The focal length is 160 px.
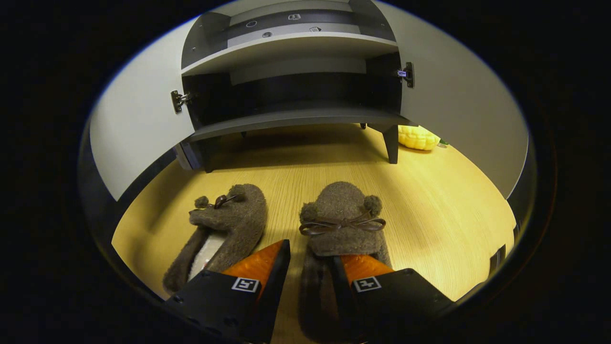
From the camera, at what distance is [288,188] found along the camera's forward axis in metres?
0.280

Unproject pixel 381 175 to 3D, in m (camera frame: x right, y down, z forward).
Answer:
(0.151, -0.001, 0.283)

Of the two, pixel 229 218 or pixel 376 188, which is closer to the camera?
pixel 229 218

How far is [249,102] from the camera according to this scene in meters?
0.485

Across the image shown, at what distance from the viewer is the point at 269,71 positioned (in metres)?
0.419

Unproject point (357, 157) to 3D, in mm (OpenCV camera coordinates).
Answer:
(121, -51, 348)

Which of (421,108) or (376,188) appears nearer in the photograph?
(421,108)

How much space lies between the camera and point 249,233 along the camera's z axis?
6.08 inches

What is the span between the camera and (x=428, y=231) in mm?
159

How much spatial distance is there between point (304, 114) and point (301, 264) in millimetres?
270

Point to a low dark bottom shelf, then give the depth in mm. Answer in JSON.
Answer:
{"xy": [291, 117], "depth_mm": 251}

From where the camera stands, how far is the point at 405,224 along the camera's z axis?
0.181 m

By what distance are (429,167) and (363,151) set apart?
0.184 m

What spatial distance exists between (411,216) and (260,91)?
2.007 ft

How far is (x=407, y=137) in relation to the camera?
1.085 ft

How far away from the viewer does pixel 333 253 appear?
10.6cm

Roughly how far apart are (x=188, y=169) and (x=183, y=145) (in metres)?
0.104

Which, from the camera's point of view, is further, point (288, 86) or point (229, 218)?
point (288, 86)
